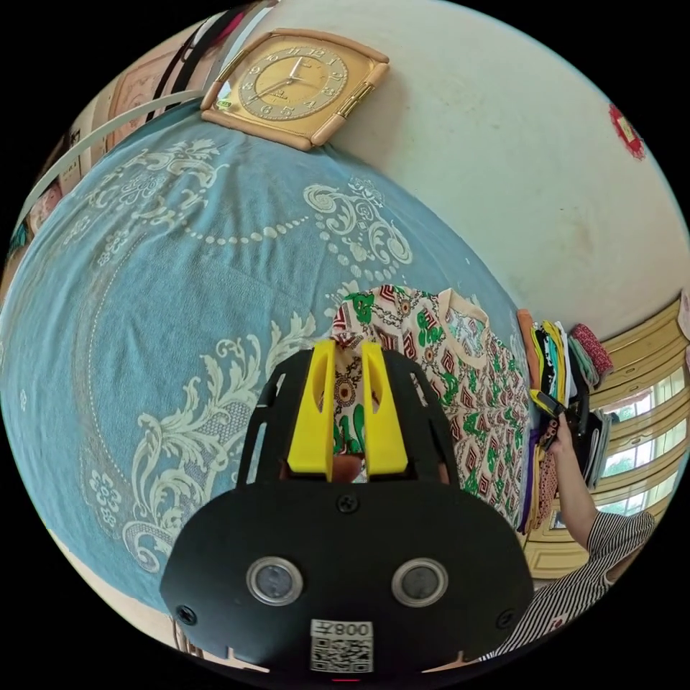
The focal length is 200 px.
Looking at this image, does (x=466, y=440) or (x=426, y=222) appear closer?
(x=466, y=440)

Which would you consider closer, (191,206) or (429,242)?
(191,206)

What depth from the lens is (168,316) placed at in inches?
5.75

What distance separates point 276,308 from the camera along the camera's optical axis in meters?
0.207

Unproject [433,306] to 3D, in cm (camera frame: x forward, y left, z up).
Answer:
(35.2, -16.0, 8.4)

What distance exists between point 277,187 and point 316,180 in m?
0.100

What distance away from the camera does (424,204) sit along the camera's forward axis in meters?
0.525

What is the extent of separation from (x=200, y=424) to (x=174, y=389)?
0.128 ft

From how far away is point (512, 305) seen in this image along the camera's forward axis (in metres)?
0.743

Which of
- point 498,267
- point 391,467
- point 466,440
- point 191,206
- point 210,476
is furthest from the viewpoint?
point 498,267

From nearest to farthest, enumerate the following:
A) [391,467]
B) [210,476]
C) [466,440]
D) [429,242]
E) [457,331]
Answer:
[391,467] → [210,476] → [466,440] → [457,331] → [429,242]

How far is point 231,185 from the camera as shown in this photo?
0.212m

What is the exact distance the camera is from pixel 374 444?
6.9 cm

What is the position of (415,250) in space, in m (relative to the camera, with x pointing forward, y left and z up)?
(0.389, -0.144, 0.216)

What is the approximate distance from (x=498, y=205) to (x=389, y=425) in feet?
2.642

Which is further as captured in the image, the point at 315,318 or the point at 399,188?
the point at 399,188

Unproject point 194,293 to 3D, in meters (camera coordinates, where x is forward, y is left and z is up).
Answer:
(0.164, 0.155, 0.058)

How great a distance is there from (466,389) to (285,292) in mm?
363

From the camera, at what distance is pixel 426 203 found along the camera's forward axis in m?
0.533

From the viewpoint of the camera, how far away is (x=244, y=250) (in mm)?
203

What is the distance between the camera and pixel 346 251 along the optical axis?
0.938ft

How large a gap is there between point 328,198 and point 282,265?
0.649 ft

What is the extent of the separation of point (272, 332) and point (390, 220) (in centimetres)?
36.6
